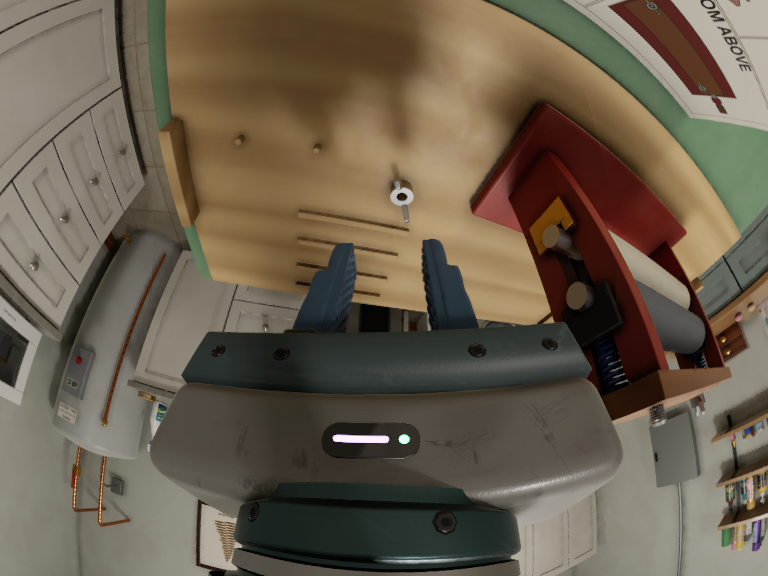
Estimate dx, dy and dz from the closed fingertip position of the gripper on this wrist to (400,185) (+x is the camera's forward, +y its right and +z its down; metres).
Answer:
(0.041, 0.009, -0.056)

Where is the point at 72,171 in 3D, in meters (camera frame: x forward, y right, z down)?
(0.521, -1.022, -0.382)

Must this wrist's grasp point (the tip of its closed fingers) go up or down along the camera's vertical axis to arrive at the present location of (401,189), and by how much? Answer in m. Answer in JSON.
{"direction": "up", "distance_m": 0.058}

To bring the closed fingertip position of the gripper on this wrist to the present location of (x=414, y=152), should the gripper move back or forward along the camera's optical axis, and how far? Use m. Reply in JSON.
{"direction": "forward", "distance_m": 0.038}

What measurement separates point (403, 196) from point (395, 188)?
0.087ft

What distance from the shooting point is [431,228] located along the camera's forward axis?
26.4 cm

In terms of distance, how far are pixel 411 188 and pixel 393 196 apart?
0.016 metres

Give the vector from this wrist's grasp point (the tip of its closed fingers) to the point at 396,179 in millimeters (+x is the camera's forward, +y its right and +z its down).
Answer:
(40, 6, -61)

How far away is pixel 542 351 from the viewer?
6.7 cm

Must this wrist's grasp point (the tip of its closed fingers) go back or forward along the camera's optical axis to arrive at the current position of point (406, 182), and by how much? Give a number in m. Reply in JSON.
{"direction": "forward", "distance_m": 0.057}

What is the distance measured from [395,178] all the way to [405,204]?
2.8 cm

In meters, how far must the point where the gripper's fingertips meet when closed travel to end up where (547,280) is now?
0.098

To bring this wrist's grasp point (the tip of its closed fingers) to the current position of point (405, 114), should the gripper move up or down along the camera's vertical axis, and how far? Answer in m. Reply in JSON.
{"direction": "up", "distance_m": 0.100}

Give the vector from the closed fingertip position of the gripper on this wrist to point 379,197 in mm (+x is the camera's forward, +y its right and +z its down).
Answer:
(73, -6, -57)

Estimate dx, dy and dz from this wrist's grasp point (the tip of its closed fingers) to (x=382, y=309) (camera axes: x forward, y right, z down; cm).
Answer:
(68.1, -0.7, 7.9)

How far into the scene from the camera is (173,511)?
1.048 meters

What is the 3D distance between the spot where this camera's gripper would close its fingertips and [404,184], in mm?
84

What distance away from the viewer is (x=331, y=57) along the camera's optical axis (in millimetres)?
141

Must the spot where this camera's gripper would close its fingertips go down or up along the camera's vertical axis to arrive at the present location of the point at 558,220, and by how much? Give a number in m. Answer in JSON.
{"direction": "up", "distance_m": 0.023}

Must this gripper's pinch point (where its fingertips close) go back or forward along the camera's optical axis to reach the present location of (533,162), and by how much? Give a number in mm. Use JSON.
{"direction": "forward", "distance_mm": 22}
